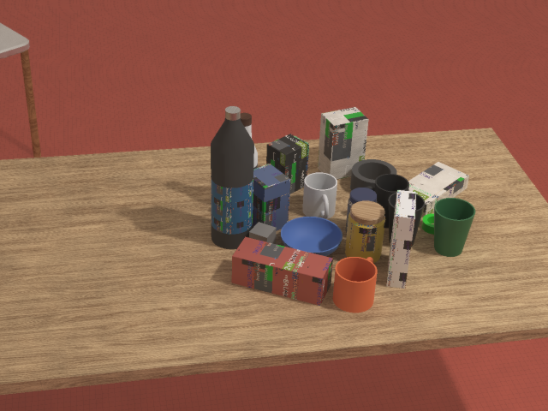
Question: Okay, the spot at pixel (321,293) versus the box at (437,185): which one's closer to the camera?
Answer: spot at pixel (321,293)

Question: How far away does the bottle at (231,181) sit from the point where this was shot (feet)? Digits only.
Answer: 6.3

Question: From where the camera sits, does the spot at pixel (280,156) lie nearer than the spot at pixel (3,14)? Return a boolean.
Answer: true

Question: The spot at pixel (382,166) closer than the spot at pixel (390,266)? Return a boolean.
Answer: false

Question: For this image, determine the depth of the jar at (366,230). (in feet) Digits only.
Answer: 6.3

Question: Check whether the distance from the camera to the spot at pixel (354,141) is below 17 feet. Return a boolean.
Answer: true

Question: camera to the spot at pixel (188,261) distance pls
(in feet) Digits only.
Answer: 6.5

